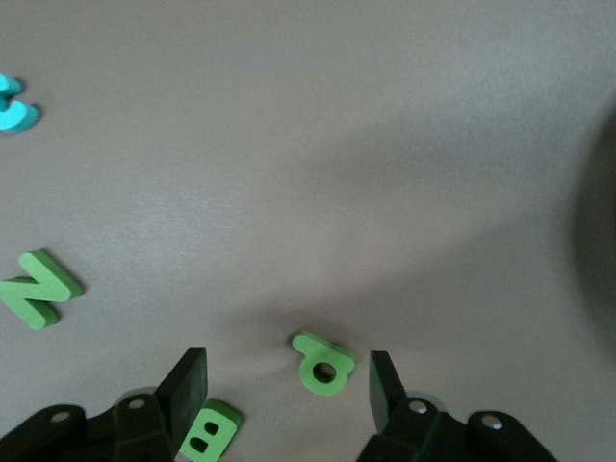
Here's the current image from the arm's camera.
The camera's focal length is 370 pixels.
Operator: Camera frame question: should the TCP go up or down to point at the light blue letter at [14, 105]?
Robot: up
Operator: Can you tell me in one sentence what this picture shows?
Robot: A black two-fingered gripper is over a plain grey surface with a few green letters and a partly visible blue piece scattered on it.
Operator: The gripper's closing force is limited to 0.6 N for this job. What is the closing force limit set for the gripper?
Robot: 0.6 N
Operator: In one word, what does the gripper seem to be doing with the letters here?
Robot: Grasping
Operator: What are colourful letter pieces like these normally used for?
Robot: Learning letters and spelling
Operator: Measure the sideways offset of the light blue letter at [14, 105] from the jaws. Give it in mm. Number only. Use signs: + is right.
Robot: -127
